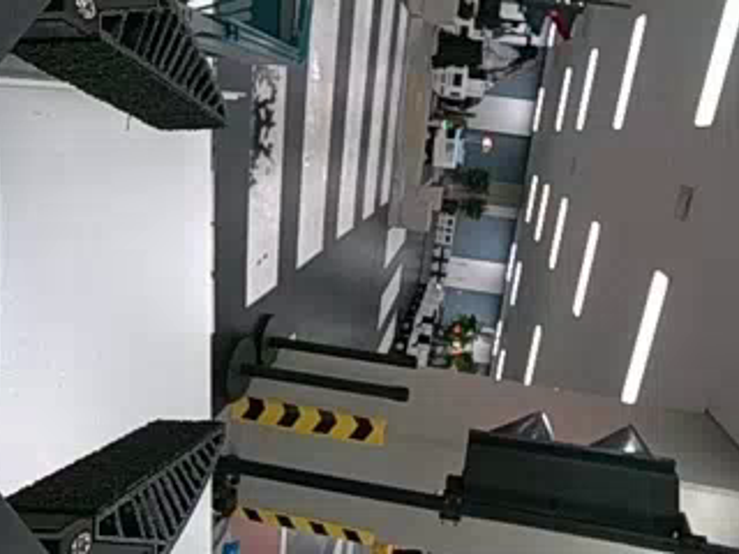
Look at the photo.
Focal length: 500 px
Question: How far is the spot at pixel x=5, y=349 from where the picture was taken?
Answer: It's roughly 0.37m from the lens.

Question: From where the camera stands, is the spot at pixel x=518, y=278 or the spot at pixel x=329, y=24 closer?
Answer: Should be the spot at pixel x=329, y=24.

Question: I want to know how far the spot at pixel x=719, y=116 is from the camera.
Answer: Roughly 3.32m.

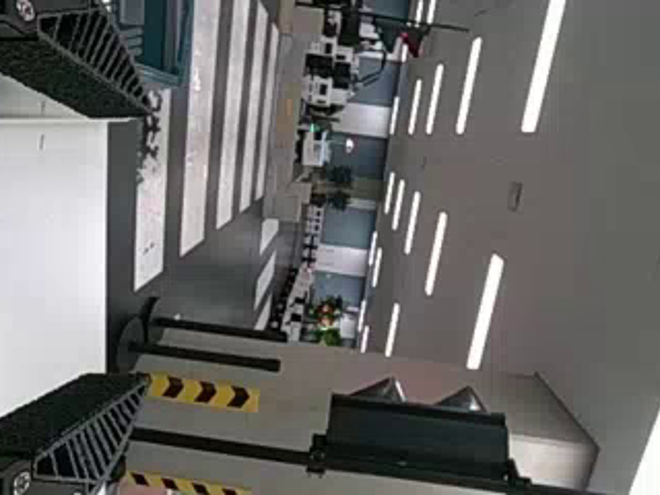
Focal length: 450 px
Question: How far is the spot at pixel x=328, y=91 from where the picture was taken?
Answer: It's roughly 9.07m from the lens.

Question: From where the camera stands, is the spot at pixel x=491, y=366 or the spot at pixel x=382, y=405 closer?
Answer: Should be the spot at pixel x=382, y=405.

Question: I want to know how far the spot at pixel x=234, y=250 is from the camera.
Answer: Roughly 5.07m.

